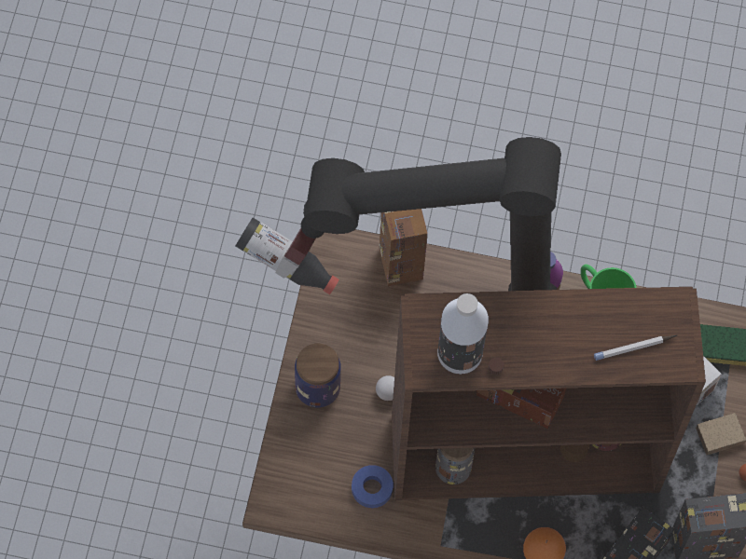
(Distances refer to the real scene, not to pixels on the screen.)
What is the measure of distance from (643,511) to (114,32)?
1.96m

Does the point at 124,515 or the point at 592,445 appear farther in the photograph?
the point at 124,515

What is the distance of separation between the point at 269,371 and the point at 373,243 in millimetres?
864

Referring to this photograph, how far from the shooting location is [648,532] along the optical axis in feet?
12.62

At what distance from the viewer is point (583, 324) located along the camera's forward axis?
350.9 centimetres

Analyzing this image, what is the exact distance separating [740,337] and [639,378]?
0.62 meters

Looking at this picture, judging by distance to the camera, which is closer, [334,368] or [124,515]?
[334,368]

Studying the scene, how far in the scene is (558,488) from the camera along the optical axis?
3.94m

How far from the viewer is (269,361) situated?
493.3cm

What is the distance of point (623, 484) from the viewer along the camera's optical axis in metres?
3.95

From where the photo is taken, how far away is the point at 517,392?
144.15 inches

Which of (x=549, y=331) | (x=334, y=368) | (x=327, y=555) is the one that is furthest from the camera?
(x=327, y=555)

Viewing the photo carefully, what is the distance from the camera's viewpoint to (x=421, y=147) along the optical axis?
514.3cm

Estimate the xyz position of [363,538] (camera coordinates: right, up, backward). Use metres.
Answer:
(-0.016, -0.435, -3.910)

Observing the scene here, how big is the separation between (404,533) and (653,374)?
636mm

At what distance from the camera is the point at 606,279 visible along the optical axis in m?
4.04

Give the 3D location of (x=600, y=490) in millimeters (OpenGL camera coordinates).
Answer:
(383, -356, -3940)
